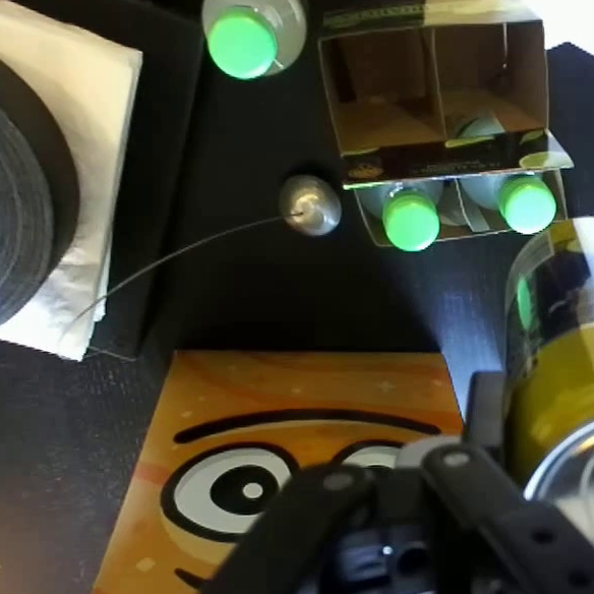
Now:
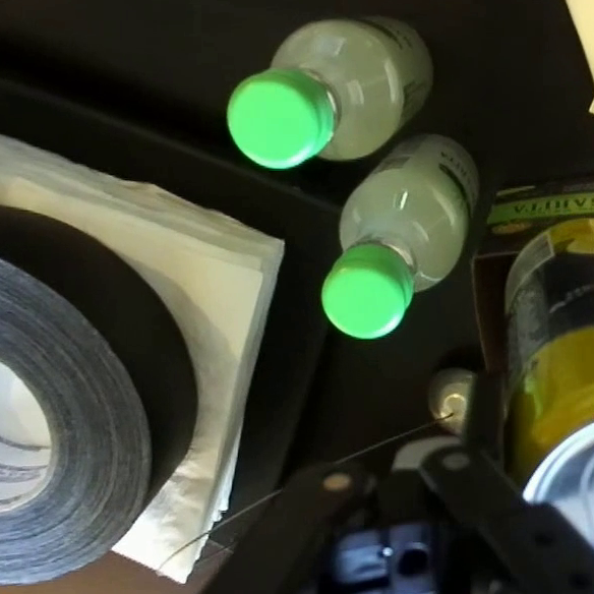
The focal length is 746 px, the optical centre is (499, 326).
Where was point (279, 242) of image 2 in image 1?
[137, 52]
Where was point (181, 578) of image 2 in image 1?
[77, 356]
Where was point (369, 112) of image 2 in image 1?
out of view
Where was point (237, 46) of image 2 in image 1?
out of view
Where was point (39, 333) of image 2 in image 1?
out of view
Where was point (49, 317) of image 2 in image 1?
out of view
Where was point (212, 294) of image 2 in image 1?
[86, 88]
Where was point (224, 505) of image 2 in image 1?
[102, 307]
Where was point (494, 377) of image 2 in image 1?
on the gripper
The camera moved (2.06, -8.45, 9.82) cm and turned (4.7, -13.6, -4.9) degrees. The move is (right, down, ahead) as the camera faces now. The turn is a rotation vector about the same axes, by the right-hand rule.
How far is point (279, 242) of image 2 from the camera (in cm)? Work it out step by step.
Match in image 1: (137, 52)
Lens distortion: small
With the camera's turn undone = (137, 52) rotated by (-4.7, 13.6, 4.9) degrees = (362, 118)
Disparity in y = 118 - 242 = -124 px
Pixels from centre = 118 - 326 = -208 px
Depth = (focal length * move down - pixels from centre * move ahead) / disparity = (746 * (-8.45) - (-208) * 9.82) / (-124) = (-6303.7 - (-2042.56)) / (-124) = -4261.14 / (-124) = 34.4 cm
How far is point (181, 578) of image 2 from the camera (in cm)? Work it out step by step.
Match in image 1: (77, 356)
Lens distortion: small
With the camera's turn undone = (77, 356) rotated by (-4.7, 13.6, 4.9) degrees = (282, 386)
Disparity in y = 386 - 578 = -192 px
Pixels from centre = 386 - 326 = 60 px
Depth = (focal length * move down - pixels from centre * move ahead) / disparity = (746 * (-8.45) - 60 * 9.82) / (-192) = (-6303.7 - 589.2) / (-192) = -6892.9 / (-192) = 35.9 cm
